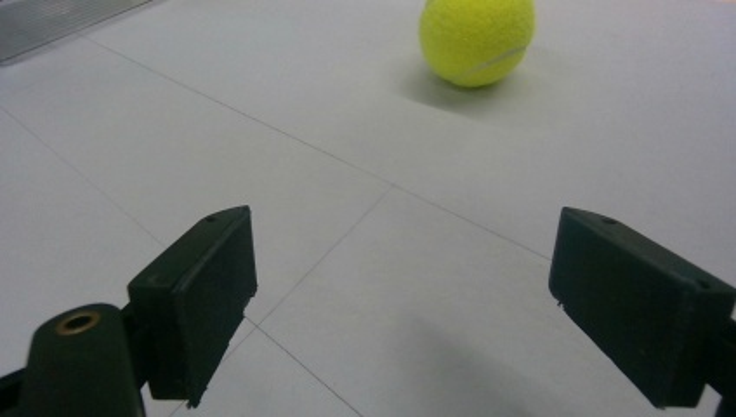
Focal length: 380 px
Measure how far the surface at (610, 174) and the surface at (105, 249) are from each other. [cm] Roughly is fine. 25
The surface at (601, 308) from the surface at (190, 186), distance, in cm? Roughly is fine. 19
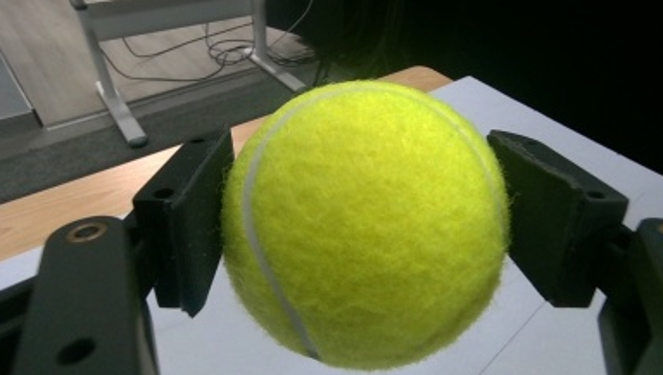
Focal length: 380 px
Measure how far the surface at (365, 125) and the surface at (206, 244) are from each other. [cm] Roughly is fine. 5
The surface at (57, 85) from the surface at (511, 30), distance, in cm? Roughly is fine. 199
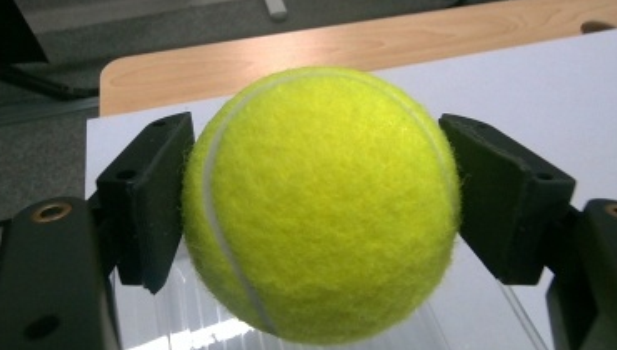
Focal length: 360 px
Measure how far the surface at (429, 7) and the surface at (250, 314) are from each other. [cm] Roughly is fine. 182
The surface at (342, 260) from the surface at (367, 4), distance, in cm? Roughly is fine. 173
